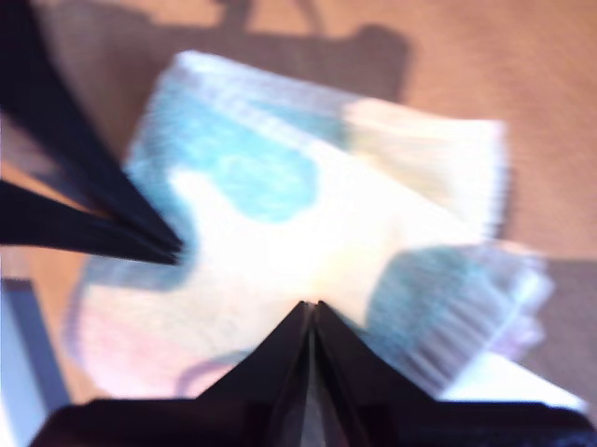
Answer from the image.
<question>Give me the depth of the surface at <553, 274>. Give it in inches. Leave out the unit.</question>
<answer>5.9</answer>
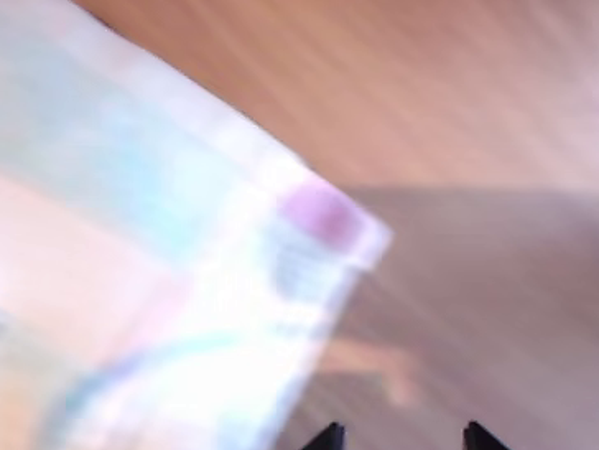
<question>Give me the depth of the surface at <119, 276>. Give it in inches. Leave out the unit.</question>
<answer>6.5</answer>
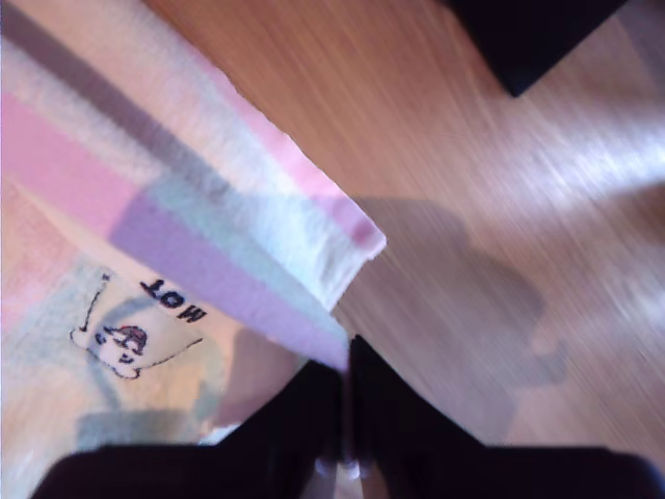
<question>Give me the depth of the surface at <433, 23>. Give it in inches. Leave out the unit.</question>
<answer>8.2</answer>
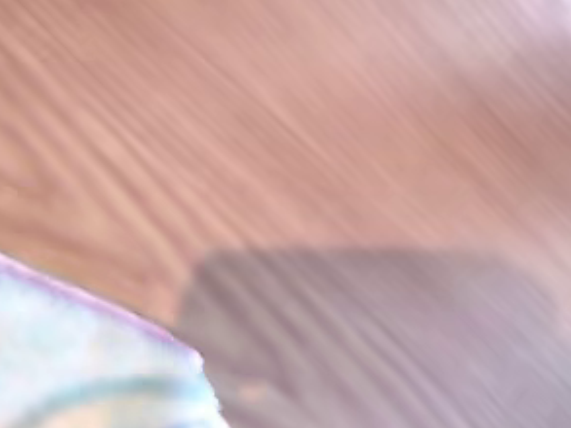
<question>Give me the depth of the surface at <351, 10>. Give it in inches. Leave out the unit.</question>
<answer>9.6</answer>
